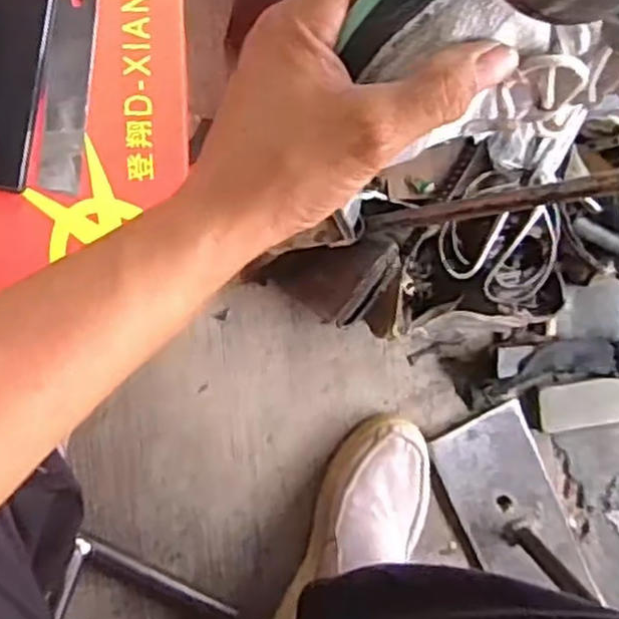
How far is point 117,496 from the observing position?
0.724m

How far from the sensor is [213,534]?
757 millimetres

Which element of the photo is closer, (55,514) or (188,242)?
(188,242)

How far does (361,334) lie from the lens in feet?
2.576

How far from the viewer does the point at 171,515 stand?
2.428 feet

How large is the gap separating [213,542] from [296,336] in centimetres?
21.1

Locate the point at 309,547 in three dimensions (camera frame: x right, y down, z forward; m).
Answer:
(-0.003, 0.224, 0.768)

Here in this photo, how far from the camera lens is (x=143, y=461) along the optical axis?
0.727m

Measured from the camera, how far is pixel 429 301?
75.1 centimetres

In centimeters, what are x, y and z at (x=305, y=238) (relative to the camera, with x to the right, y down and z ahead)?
(-0.5, -6.5, 69.6)

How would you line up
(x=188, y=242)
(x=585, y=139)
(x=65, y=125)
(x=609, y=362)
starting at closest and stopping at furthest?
1. (x=188, y=242)
2. (x=65, y=125)
3. (x=585, y=139)
4. (x=609, y=362)

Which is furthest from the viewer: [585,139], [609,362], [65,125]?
[609,362]

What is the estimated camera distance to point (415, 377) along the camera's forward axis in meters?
0.806

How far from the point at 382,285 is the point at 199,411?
8.32 inches

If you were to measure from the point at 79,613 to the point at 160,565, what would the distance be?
0.084 m

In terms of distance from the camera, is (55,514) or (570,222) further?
(570,222)

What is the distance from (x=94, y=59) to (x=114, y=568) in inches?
18.26

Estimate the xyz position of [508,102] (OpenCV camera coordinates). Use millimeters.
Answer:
(83, -87, 326)

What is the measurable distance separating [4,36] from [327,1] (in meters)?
0.351

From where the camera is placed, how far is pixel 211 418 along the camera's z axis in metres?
0.744

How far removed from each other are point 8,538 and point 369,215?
42.5cm

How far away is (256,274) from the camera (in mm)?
747
